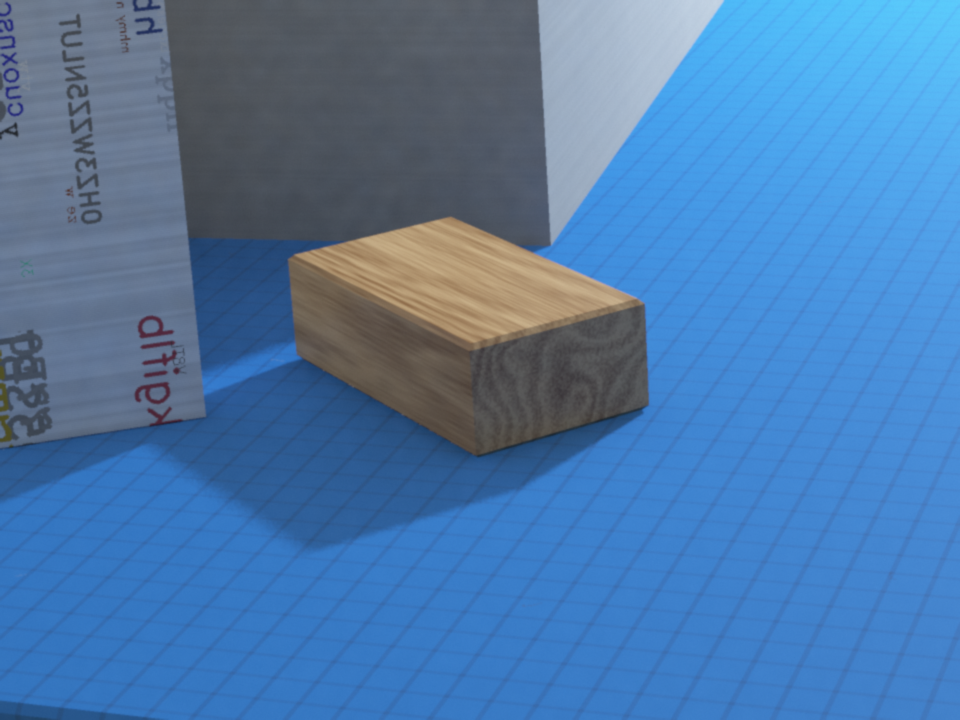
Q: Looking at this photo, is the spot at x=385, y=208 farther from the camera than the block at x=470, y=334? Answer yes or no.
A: yes
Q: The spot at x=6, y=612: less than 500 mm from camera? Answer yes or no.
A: no
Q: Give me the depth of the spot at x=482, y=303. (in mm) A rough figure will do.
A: 761
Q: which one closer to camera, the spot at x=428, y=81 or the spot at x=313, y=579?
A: spot at x=313, y=579
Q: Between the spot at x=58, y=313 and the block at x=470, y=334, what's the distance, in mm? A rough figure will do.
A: 114
